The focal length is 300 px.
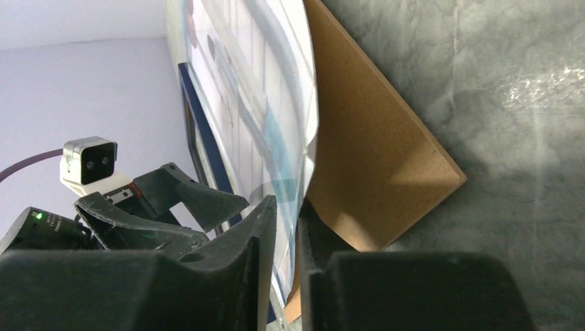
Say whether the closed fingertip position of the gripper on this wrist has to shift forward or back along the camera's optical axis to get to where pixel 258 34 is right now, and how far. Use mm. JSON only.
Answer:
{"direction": "forward", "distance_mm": 39}

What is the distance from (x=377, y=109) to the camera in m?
0.11

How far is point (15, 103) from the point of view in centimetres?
69.4

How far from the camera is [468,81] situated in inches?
3.07

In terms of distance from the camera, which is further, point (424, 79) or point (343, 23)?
point (343, 23)

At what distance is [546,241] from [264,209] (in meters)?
0.09

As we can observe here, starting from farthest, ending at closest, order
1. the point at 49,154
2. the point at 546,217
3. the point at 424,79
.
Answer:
the point at 49,154 → the point at 424,79 → the point at 546,217

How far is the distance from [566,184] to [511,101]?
0.02 metres

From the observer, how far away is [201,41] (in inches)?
13.54

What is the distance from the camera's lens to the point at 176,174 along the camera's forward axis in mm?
370

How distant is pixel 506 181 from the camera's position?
75 millimetres

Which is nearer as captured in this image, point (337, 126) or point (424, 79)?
point (424, 79)

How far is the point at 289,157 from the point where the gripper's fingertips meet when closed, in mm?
48

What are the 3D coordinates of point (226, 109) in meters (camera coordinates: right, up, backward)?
(-0.078, 0.059, -0.328)

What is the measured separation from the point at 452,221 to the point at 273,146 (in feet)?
0.47

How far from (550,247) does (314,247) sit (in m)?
0.06

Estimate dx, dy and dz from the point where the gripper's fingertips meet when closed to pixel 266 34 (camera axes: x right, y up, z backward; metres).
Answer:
(-0.013, 0.096, -0.028)

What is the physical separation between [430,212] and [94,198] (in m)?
0.29

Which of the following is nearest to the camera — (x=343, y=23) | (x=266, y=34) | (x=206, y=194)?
(x=343, y=23)

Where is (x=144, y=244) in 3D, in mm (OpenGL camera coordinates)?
(-142, -74, -275)

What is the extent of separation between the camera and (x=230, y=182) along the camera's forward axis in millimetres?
446

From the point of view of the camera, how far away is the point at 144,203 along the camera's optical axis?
1.096 ft

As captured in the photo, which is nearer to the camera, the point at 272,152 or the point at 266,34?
the point at 266,34

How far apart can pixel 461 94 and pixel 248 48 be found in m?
0.17

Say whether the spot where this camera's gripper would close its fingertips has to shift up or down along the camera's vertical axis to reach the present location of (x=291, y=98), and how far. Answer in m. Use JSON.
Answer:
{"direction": "up", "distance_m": 0.055}

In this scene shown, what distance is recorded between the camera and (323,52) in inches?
4.99

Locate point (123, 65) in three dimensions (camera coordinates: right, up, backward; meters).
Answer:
(-0.459, 0.261, -0.783)
